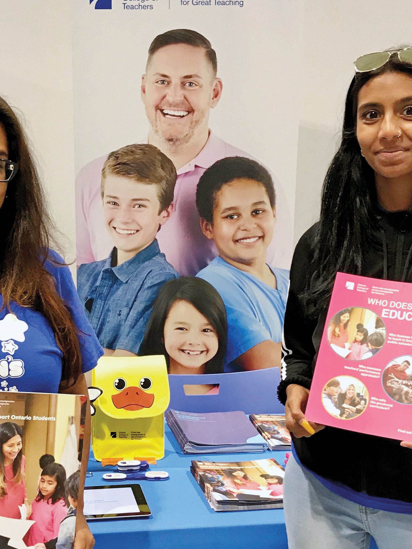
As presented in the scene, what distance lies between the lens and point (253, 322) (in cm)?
303

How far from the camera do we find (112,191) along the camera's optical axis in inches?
112

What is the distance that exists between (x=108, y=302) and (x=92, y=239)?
285 millimetres

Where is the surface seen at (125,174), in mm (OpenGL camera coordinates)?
(-344, 418, -2849)

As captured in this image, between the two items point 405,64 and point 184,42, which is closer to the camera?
point 405,64

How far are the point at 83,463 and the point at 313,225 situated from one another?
66 centimetres

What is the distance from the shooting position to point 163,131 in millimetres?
2874

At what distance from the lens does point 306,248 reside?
1372 millimetres

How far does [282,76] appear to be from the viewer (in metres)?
2.92

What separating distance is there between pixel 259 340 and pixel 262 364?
4.3 inches

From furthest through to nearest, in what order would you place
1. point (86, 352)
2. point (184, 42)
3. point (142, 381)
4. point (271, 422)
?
1. point (184, 42)
2. point (271, 422)
3. point (142, 381)
4. point (86, 352)

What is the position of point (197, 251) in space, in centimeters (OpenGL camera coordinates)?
(-4, 10, -300)

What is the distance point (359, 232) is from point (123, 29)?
1859 millimetres

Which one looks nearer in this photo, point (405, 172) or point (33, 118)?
point (405, 172)

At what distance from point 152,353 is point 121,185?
780 millimetres

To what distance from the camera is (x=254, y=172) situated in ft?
9.70

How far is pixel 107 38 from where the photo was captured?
278 cm

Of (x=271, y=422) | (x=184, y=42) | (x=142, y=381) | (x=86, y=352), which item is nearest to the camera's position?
(x=86, y=352)

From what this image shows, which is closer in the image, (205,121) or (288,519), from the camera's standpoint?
(288,519)

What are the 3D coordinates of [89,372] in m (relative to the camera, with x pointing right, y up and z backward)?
(-0.29, -0.24, -1.63)

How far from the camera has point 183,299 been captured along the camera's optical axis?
2992mm

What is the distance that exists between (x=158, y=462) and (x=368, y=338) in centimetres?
79

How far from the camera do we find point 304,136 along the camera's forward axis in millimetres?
3453
